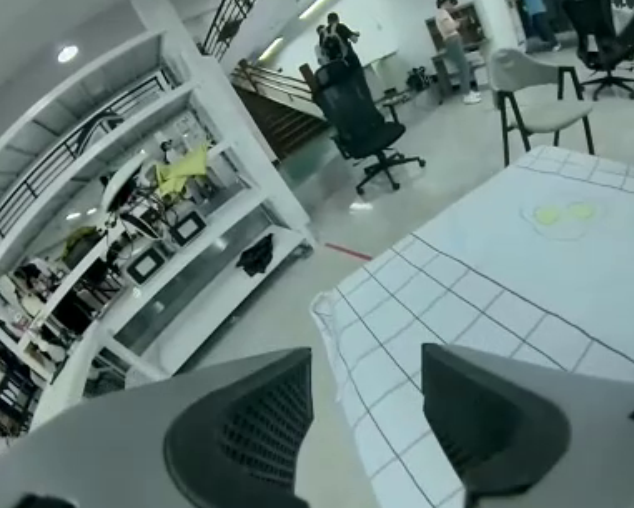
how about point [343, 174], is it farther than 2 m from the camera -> yes
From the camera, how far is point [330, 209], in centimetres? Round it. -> 236 cm
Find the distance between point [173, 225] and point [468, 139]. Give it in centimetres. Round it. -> 252 cm
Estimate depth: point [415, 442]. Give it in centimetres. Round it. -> 22 cm
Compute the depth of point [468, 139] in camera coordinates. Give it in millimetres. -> 1907 mm
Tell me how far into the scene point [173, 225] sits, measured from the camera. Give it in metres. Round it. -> 1.57 m
